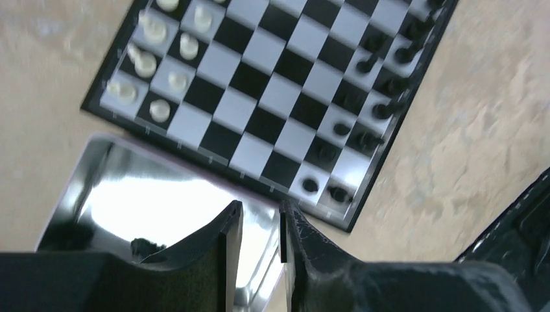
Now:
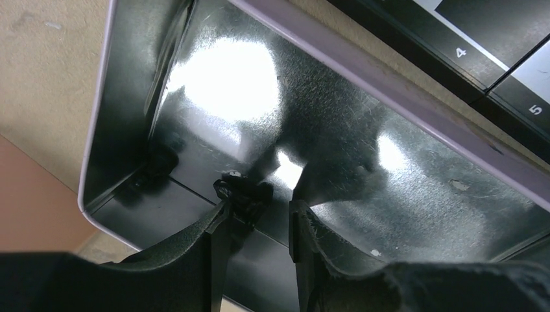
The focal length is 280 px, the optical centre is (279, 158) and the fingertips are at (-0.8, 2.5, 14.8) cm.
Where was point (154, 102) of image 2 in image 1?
[79, 207]
